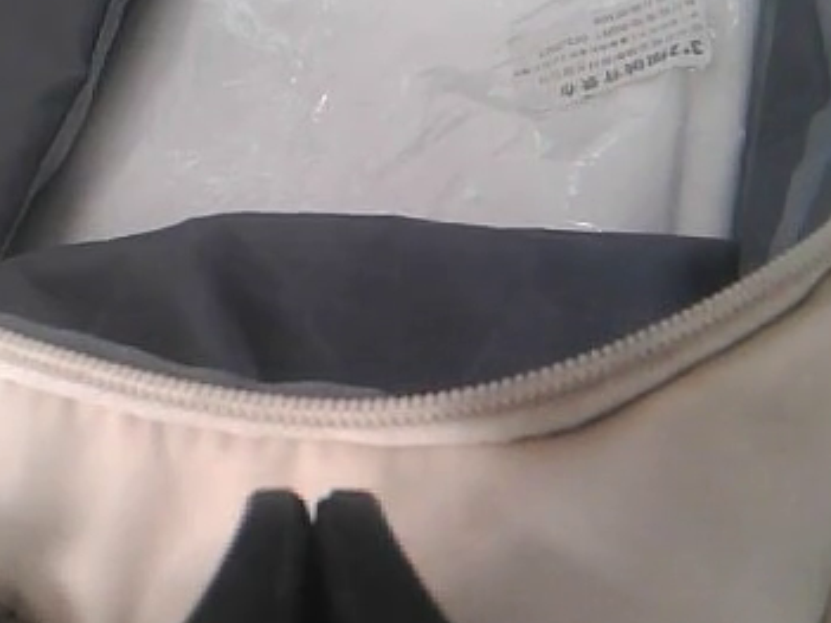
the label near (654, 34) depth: 29.9 cm
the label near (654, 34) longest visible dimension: 4.9 cm
